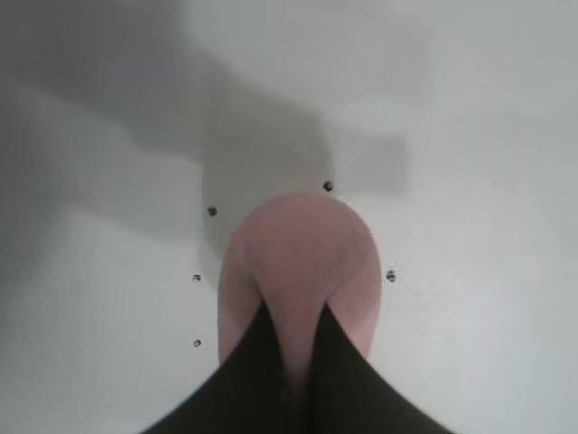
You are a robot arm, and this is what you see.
**Question:** Looking at this photo, what's the depth of the point at 79,37 in millimetres? Roughly is fine.
**Answer:** 177

**Question:** Depth to the point at 270,395, please. Answer in millimetres. Roughly is fine.
**Answer:** 74

**Question:** In this picture, how far from the camera is the point at 451,115 in millimetres? Roughly is fine.
**Answer:** 177

**Question:** What distance separates the point at 208,324 from the camera in millimetres? Roughly is fine.
**Answer:** 196

